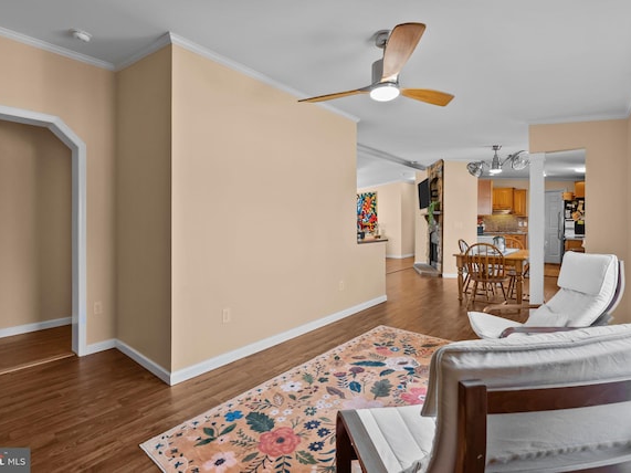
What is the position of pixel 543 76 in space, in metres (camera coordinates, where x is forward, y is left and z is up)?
(3.33, -2.11, 1.48)

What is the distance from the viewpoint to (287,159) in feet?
11.9

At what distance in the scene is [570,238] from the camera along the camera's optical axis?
29.7ft

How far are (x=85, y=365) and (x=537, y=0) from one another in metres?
4.16

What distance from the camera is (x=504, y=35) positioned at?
258cm

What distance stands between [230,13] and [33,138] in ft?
9.44

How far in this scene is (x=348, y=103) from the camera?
13.4ft

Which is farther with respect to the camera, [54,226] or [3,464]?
[54,226]

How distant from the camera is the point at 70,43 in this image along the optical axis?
2712 mm

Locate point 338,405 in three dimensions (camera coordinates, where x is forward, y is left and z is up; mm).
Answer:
(2348, -152, -1119)

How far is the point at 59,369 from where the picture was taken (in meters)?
2.80

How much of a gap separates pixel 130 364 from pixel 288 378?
136cm

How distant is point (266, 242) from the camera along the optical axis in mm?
3394

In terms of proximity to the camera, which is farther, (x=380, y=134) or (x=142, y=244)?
(x=380, y=134)

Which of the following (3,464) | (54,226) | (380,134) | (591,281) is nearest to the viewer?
(3,464)

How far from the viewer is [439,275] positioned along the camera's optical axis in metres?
7.79

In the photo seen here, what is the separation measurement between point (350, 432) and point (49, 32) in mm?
3275

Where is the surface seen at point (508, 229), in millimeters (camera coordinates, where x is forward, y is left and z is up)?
(9772, -5268, 195)

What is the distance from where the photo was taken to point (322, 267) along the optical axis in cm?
410

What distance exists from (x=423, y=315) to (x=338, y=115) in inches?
108

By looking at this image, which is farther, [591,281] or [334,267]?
[334,267]

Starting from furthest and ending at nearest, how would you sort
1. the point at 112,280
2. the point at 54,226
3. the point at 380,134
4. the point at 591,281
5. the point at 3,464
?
the point at 380,134 > the point at 54,226 > the point at 112,280 > the point at 591,281 > the point at 3,464

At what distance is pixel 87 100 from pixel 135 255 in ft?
4.65
